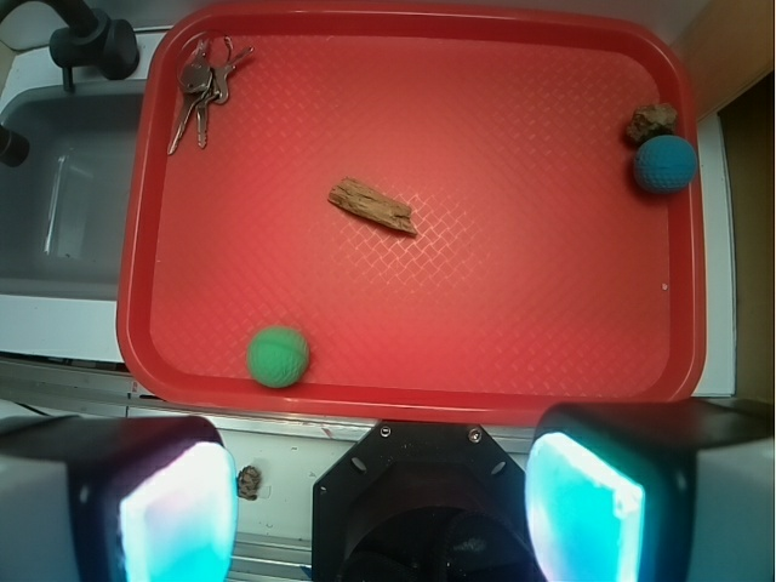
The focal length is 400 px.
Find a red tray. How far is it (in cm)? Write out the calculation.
Pixel: (546, 285)
Endpoints: (131, 197), (701, 226)
Size in pixels = √((701 − 131)² + (226 − 197)²) = 571 px
Physical size ≈ 43.8 cm
Distance from the camera = focal length × physical size ÷ size in pixels = 400 × 43.8 ÷ 571 = 30.7 cm
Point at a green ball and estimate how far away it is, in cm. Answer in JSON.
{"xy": [279, 352], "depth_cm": 27.6}
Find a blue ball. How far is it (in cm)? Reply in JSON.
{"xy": [667, 160], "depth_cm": 27.6}
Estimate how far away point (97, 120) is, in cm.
33.8
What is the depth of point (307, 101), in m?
0.316
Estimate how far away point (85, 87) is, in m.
0.340
